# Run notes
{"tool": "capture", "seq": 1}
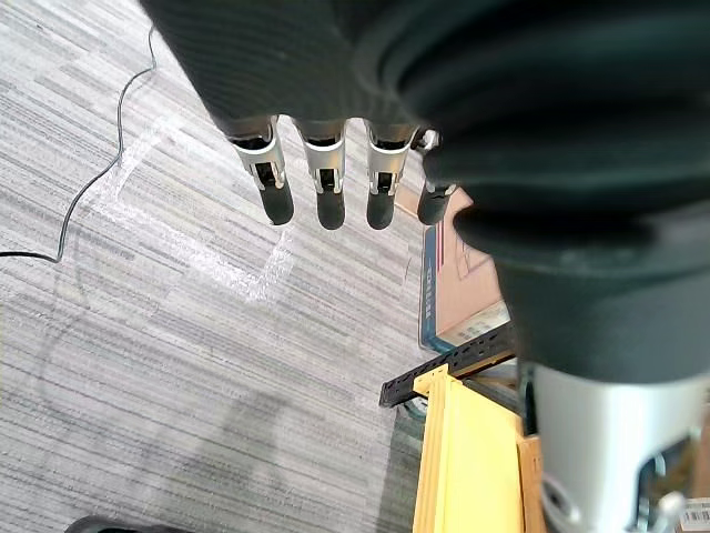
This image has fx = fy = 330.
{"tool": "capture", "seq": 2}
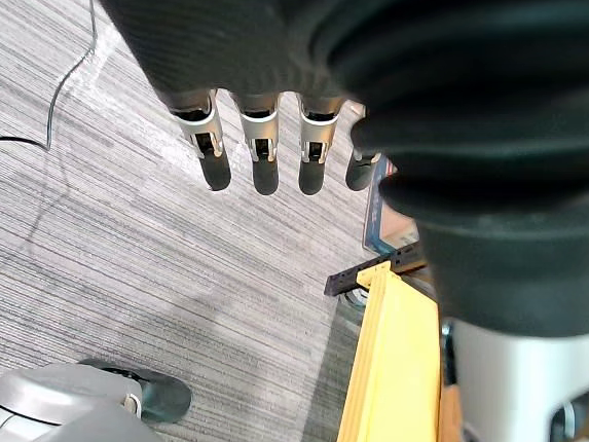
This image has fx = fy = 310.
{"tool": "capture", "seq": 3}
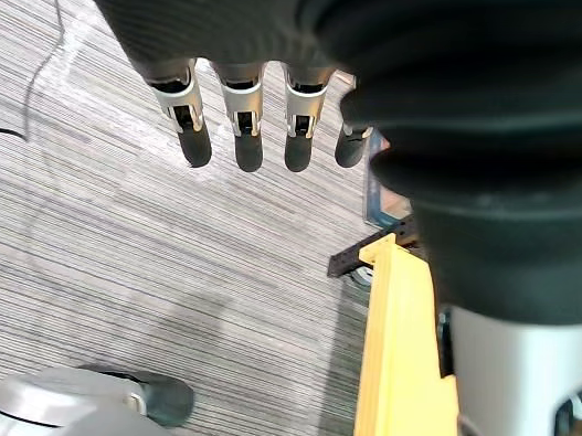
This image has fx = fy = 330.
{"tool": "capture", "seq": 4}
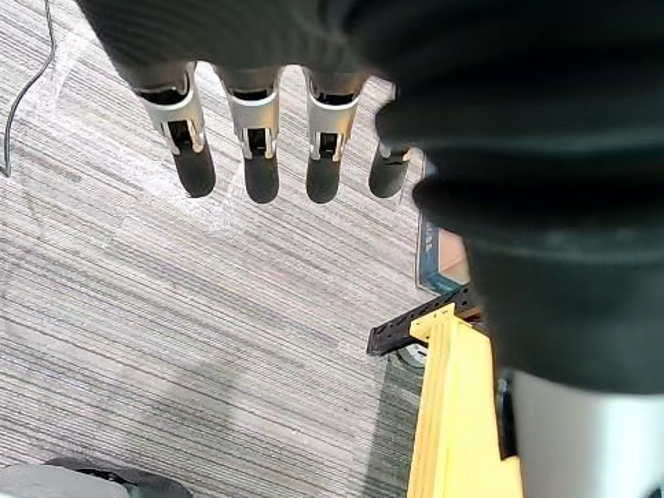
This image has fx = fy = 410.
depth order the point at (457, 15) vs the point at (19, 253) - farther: The point at (19, 253).
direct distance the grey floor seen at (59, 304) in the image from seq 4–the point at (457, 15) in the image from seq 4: 61.0 centimetres.
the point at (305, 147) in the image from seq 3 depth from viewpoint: 16.4 centimetres.
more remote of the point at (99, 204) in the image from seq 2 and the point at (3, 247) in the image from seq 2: The point at (99, 204) in the image from seq 2.
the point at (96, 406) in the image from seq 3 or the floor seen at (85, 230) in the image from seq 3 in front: The point at (96, 406) in the image from seq 3.
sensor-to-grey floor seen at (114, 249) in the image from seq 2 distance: 54.7 centimetres.
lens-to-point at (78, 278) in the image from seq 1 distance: 53.8 centimetres.
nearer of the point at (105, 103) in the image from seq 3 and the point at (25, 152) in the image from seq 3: The point at (25, 152) in the image from seq 3.
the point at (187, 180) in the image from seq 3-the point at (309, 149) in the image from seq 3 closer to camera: The point at (309, 149) in the image from seq 3.
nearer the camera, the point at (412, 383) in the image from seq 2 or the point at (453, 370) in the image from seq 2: The point at (453, 370) in the image from seq 2.
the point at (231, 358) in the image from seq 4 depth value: 60.3 centimetres.
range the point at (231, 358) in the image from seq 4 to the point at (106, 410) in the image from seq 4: 17.5 centimetres.
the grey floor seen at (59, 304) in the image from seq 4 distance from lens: 52.3 centimetres.
